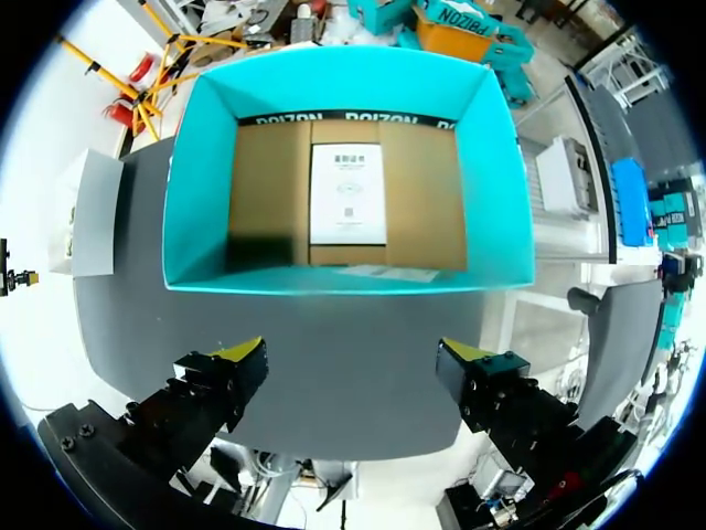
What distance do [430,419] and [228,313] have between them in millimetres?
416

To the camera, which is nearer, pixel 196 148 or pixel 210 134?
pixel 196 148

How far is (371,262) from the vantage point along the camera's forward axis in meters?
0.348

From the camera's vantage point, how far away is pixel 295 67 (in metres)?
0.216

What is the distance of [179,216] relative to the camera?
21.3 cm

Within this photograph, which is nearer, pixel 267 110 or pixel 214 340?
pixel 267 110

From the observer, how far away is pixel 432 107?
294 mm

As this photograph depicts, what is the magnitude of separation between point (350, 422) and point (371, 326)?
0.196m

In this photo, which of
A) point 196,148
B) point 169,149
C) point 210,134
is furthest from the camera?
point 169,149

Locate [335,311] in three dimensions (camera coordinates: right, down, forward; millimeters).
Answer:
(-30, 75, 348)

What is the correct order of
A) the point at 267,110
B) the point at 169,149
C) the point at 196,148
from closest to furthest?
the point at 196,148 < the point at 267,110 < the point at 169,149

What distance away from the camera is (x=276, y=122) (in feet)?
1.093

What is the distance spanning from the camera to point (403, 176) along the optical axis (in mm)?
344

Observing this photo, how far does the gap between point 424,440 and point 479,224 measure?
422 millimetres

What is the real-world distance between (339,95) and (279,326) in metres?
0.365

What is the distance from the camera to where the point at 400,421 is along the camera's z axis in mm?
356

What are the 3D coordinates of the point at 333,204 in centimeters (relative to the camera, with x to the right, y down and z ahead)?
(-3.4, -8.7, 34.5)

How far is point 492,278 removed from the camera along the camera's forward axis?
27.5 cm

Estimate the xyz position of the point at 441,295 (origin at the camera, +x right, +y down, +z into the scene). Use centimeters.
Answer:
(13.5, 5.2, 34.9)

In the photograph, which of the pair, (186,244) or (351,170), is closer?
(186,244)

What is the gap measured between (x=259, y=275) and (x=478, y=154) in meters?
0.349

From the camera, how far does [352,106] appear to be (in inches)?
12.00

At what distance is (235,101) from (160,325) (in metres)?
0.444
